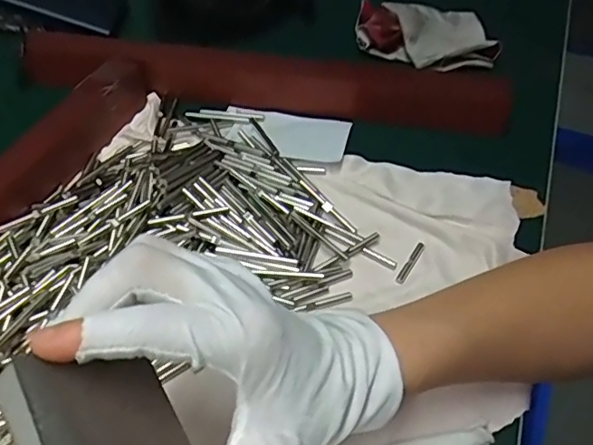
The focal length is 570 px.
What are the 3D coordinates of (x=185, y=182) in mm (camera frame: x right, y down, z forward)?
(-77, -28, 394)

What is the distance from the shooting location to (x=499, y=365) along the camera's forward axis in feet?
0.947

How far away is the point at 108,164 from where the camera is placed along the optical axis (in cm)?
42.6

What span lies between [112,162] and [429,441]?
0.959 ft

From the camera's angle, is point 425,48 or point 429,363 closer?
point 429,363

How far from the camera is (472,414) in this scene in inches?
11.95

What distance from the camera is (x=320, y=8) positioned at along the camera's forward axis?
1.760 feet

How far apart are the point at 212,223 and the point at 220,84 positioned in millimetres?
159

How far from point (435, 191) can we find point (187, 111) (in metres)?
0.208

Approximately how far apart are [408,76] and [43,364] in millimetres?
366

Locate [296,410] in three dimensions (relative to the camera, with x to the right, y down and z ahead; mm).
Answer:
(0, 71, 216)

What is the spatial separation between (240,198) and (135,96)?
0.144 m

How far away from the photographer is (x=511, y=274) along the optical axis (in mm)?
312

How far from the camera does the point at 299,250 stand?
0.378m

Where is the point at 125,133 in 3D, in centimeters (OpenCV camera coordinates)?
(-13.5, -7.0, 45.1)

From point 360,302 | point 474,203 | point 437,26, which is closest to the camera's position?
point 360,302

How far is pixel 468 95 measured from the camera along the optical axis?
1.481ft

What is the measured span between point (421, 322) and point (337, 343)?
49 millimetres

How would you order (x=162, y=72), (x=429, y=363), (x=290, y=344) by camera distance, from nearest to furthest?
1. (x=290, y=344)
2. (x=429, y=363)
3. (x=162, y=72)

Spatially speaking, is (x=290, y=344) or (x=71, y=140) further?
(x=71, y=140)

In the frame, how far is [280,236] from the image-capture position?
1.243ft

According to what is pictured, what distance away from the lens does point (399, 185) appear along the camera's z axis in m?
0.417

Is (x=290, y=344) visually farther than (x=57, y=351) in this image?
Yes
